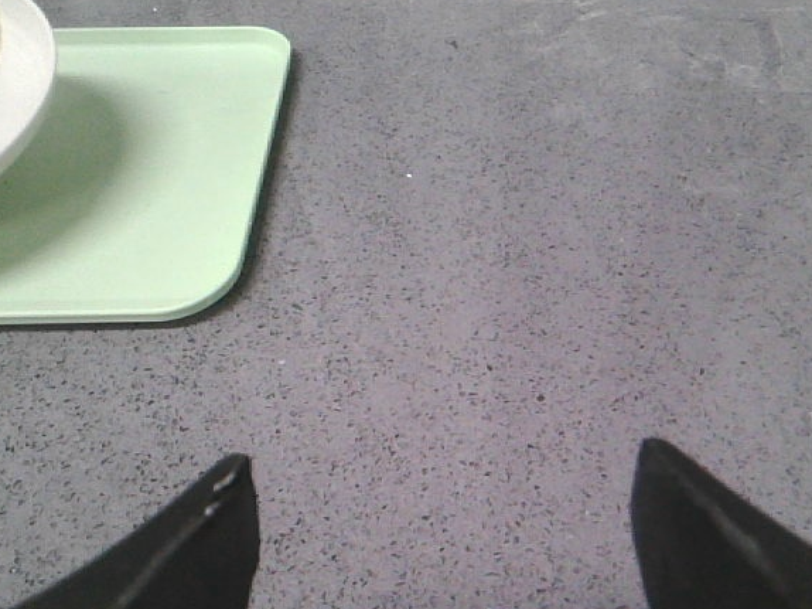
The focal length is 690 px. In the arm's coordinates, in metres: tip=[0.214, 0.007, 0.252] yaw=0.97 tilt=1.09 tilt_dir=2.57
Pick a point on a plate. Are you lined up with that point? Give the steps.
Plate: at (24, 55)
Where the gripper would land if it went straight down: below the picture
Error right in the picture ≈ -0.225 m
Error up in the picture ≈ 0.291 m
Picture right, in the arm's axes = (cos(yaw), sin(yaw)) = (cos(0.97), sin(0.97)) = (0.565, 0.825)
Picture up, in the arm's axes = (-sin(yaw), cos(yaw)) = (-0.825, 0.565)
Move = error right · picture right + error up · picture up = -0.225 · (0.565, 0.825) + 0.291 · (-0.825, 0.565) = (-0.367, -0.021) m
Goal = tip + move = (0.214, 0.007) + (-0.367, -0.021) = (-0.153, -0.014) m
Distance to move = √((-0.367)² + (-0.021)²) = 0.368 m
Lined up (within 0.02 m)? 0.368 ≥ 0.02, so no
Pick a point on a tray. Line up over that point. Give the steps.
Tray: at (122, 211)
Where the gripper would land if it went straight down: below the picture
Error right in the picture ≈ -0.185 m
Error up in the picture ≈ 0.240 m
Picture right, in the arm's axes = (cos(yaw), sin(yaw)) = (cos(0.97), sin(0.97)) = (0.565, 0.825)
Picture up, in the arm's axes = (-sin(yaw), cos(yaw)) = (-0.825, 0.565)
Move = error right · picture right + error up · picture up = -0.185 · (0.565, 0.825) + 0.240 · (-0.825, 0.565) = (-0.303, -0.017) m
Goal = tip + move = (0.214, 0.007) + (-0.303, -0.017) = (-0.089, -0.010) m
Distance to move = √((-0.303)² + (-0.017)²) = 0.303 m
Already lined up (within 0.02 m)? 0.303 ≥ 0.02, so no
